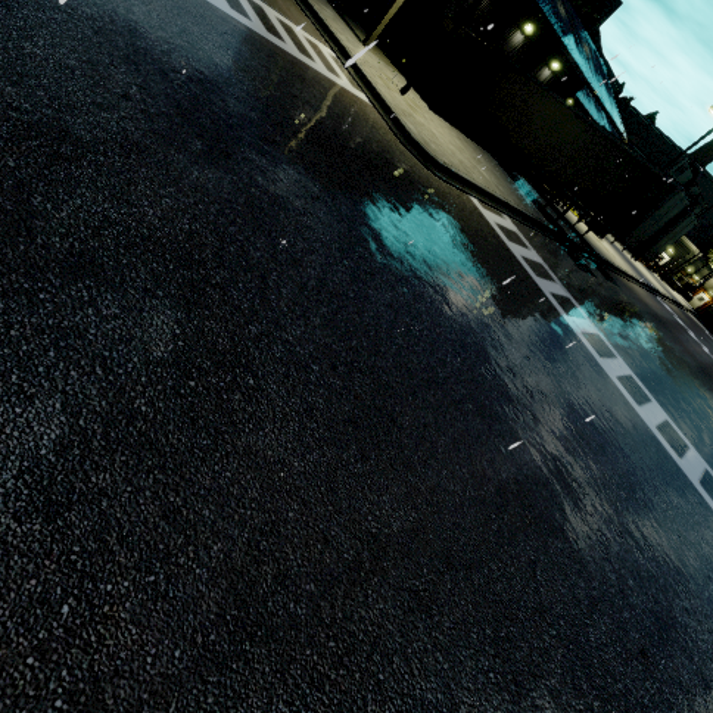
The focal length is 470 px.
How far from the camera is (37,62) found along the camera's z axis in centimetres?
427

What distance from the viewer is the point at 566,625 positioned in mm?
4843

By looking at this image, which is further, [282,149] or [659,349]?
[659,349]

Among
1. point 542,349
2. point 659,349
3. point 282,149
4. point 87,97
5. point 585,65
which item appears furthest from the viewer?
point 585,65

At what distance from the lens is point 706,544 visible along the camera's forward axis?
30.0 ft

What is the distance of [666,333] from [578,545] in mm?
25853

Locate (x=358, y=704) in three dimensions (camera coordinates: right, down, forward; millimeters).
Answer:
(2, 2025, 2994)

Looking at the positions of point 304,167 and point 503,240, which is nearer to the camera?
point 304,167

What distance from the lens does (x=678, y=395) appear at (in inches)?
667

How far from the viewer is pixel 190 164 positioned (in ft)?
16.6

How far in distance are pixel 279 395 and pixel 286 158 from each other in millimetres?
4464

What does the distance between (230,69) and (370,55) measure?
38.7 ft

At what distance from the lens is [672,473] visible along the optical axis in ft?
34.4

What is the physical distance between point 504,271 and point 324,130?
5487 mm

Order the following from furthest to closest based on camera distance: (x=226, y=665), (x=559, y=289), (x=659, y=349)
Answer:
(x=659, y=349) → (x=559, y=289) → (x=226, y=665)

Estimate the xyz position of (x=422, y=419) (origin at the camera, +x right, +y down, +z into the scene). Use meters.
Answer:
(0.70, 0.65, 5.22)

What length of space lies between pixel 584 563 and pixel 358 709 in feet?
12.5

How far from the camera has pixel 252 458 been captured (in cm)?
343

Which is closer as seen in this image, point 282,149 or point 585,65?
point 282,149

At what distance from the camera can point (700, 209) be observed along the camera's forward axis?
69111 mm

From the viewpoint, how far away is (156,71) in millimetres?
5769

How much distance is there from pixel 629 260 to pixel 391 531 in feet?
154

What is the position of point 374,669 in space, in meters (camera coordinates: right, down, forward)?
(0.11, 1.95, 3.19)
